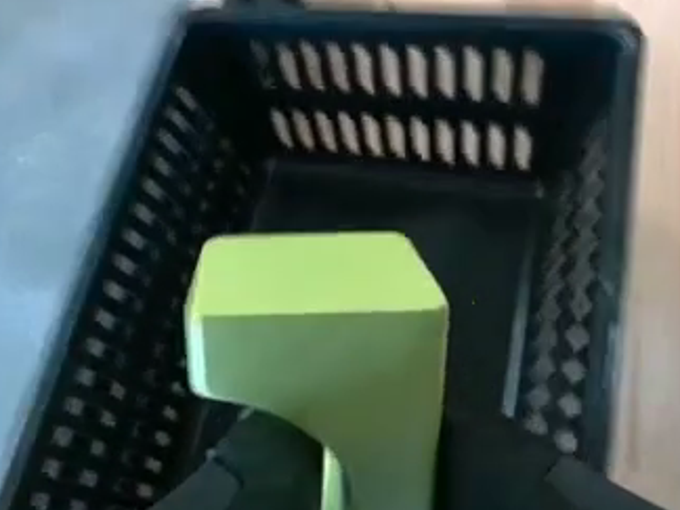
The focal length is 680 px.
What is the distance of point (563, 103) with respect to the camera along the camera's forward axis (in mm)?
171

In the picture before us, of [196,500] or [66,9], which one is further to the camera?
[66,9]

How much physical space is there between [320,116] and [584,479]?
0.475 ft

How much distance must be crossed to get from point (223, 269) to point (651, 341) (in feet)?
0.43

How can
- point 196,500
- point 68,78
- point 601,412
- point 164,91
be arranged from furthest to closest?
point 68,78
point 164,91
point 601,412
point 196,500

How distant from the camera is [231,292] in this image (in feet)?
0.26

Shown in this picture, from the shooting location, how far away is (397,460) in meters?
0.08

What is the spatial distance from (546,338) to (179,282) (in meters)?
0.10

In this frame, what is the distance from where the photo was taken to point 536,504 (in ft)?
0.21

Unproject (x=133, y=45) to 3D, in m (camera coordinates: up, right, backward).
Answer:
(0.455, -0.451, -1.475)

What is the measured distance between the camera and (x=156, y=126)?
0.558 feet

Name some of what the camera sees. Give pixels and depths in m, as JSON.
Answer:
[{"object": "lime green block", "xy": [326, 353], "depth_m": 0.076}]

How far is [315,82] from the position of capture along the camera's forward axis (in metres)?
0.19

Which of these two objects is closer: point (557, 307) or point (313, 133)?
point (557, 307)

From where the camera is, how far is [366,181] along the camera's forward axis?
8.18 inches

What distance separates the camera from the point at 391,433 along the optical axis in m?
0.08

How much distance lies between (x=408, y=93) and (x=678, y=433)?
0.11 meters

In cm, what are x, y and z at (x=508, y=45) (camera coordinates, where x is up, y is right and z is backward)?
(4.9, 3.9, -16.3)
